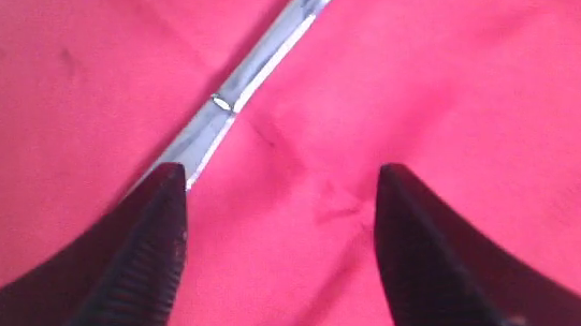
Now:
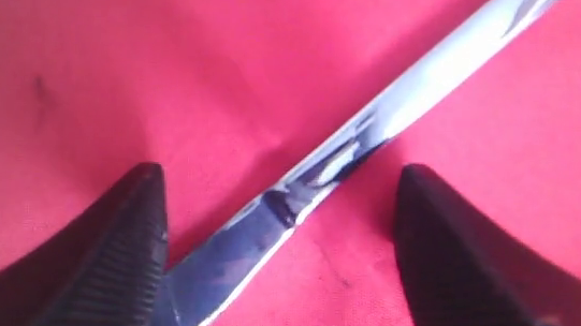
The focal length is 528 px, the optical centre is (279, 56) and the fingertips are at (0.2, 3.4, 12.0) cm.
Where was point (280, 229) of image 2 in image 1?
[226, 117]
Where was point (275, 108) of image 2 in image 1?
[212, 43]
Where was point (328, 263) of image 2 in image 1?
[259, 134]
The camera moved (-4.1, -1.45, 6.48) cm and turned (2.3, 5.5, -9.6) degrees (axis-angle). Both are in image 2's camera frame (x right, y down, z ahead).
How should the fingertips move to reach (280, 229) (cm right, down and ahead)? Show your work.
Same point in image 1: (226, 117)
Lens distortion: small
With the camera's turn undone = (226, 117) rotated by (-2.3, -5.5, 9.6) degrees = (162, 125)
Shift in x = 162 - 280 = -118 px
Pixels from centre = 162 - 279 = -117 px
Depth = (focal length * move right - pixels from centre * move ahead) / shift = (528 * (-4.1) - (-117) * 6.48) / (-118) = (-2164.8 - (-758.16)) / (-118) = -1406.64 / (-118) = 11.9 cm
Right of the camera = (x - centre x) * depth / focal length = (280 - 279) * 11.9 / 528 = 0.0 cm
Down from the camera = (y - centre y) * depth / focal length = (229 - 56) * 11.9 / 528 = 3.9 cm
From the fingertips = (right, down, depth) - fingertips = (0.0, 3.9, 11.9) - (0.2, 3.4, 12.0) = (-0.2, 0.5, -0.1) cm
Is that point where the fingertips would close? yes
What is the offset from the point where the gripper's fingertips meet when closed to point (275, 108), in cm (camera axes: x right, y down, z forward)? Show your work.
Same point in image 1: (212, 43)
Lens distortion: small
With the camera's turn undone = (212, 43) rotated by (-2.3, -5.5, 9.6) degrees = (161, 49)
Shift in x = 161 - 275 = -114 px
Pixels from centre = 161 - 279 = -118 px
Depth = (focal length * move right - pixels from centre * move ahead) / shift = (528 * (-4.1) - (-118) * 6.48) / (-114) = (-2164.8 - (-764.64)) / (-114) = -1400.16 / (-114) = 12.3 cm
Right of the camera = (x - centre x) * depth / focal length = (275 - 279) * 12.3 / 528 = -0.1 cm
Down from the camera = (y - centre y) * depth / focal length = (108 - 56) * 12.3 / 528 = 1.2 cm
From the fingertips = (right, down, depth) - fingertips = (-0.1, 1.2, 12.3) - (0.2, 3.4, 12.0) = (-0.3, -2.2, 0.3) cm
Is that point where the fingertips would close? no
